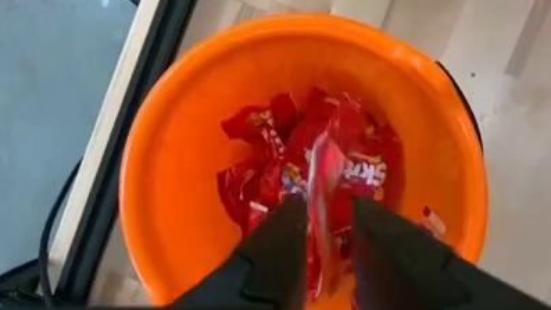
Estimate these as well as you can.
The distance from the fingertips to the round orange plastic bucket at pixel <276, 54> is 13 cm.
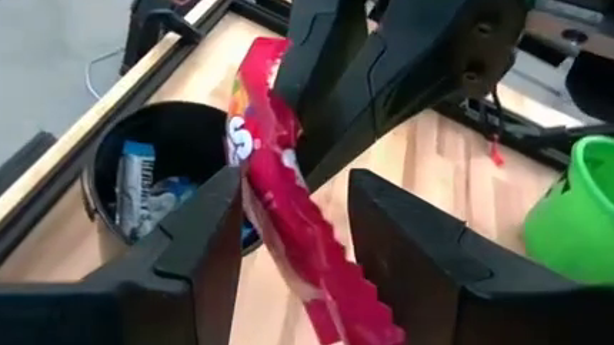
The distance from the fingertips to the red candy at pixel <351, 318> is 3 cm.
